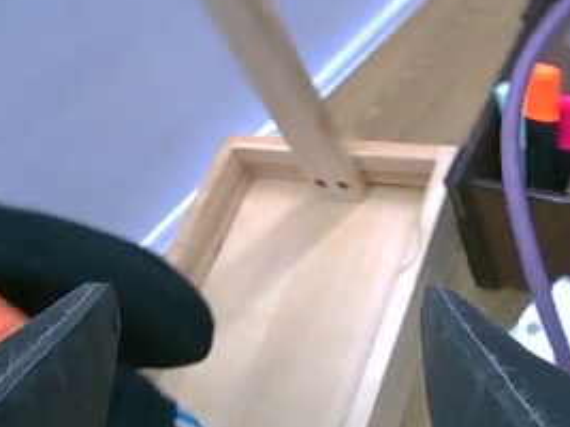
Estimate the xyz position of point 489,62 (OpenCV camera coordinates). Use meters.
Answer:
(0.196, -0.144, 0.792)

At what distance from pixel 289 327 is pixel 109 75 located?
27.1 centimetres

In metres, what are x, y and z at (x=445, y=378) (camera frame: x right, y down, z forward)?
(0.024, 0.025, 0.126)

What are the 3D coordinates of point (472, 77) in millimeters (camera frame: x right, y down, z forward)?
(179, -129, 790)

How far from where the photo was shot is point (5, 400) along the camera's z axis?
0.10 metres

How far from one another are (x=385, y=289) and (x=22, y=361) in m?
0.59

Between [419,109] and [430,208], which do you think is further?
[419,109]

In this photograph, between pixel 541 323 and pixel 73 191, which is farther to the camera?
pixel 73 191

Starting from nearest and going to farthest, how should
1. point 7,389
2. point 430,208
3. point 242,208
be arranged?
point 7,389 → point 430,208 → point 242,208

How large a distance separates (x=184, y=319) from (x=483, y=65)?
0.52m

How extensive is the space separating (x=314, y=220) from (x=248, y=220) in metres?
0.07

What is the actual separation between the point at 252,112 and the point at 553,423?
30.89 inches

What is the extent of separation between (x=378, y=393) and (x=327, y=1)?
1.434 ft

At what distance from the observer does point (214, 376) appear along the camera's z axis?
0.70 meters

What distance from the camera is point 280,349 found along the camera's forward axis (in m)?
0.69

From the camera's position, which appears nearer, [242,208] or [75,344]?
[75,344]

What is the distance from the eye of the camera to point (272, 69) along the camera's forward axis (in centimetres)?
63.5

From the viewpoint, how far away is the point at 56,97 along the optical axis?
28.25 inches

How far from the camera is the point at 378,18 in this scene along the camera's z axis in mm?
898

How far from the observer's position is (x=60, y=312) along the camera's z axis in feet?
0.42

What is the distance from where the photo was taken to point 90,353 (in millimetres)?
133

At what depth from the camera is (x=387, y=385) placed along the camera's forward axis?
1.952ft

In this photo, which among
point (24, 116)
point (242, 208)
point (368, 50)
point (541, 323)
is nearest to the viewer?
point (541, 323)
